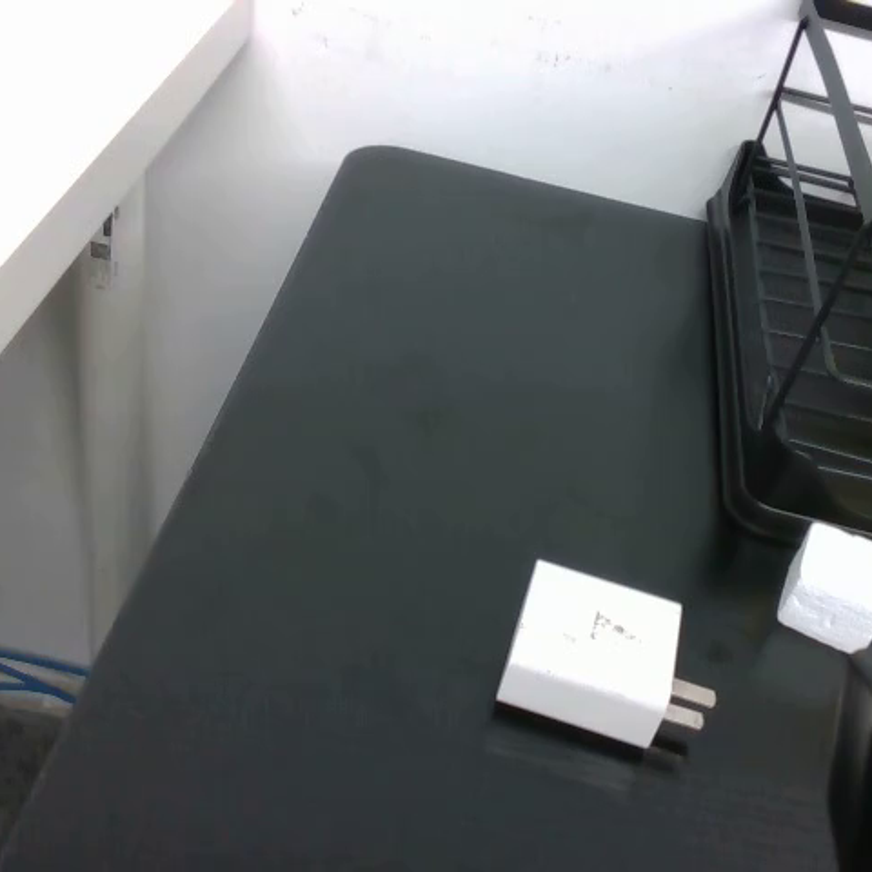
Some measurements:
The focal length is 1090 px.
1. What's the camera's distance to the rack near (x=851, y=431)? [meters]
0.521 meters
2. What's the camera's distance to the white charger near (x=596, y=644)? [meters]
0.358 meters
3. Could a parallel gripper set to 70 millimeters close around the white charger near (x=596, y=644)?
Yes
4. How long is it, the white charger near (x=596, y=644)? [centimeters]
7.3 centimeters
